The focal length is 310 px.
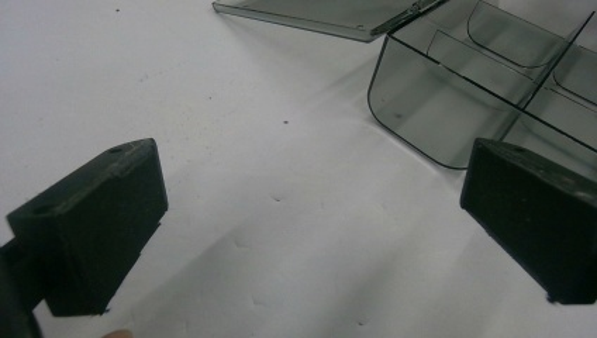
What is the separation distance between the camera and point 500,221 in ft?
0.209

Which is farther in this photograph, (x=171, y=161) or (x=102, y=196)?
(x=171, y=161)

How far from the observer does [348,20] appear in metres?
0.156

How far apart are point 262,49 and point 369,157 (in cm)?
9.4

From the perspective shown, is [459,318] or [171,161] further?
[171,161]

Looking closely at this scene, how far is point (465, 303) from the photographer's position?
11.2cm

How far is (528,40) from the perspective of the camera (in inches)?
8.97

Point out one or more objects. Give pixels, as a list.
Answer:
- clear smoky-grey plastic compartment box (438, 114)

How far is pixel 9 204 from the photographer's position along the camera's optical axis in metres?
0.111

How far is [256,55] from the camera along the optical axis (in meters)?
0.180

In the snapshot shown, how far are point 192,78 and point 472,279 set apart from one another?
0.526 feet

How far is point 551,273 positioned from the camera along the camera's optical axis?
0.053m

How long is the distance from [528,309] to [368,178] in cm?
7.7

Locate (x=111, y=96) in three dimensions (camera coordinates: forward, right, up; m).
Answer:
(0.148, -0.091, 0.036)

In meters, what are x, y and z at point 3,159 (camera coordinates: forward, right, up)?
(0.122, -0.118, 0.004)

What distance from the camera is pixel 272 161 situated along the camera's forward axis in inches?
5.43

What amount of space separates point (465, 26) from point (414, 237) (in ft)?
0.570

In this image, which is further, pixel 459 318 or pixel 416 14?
pixel 416 14
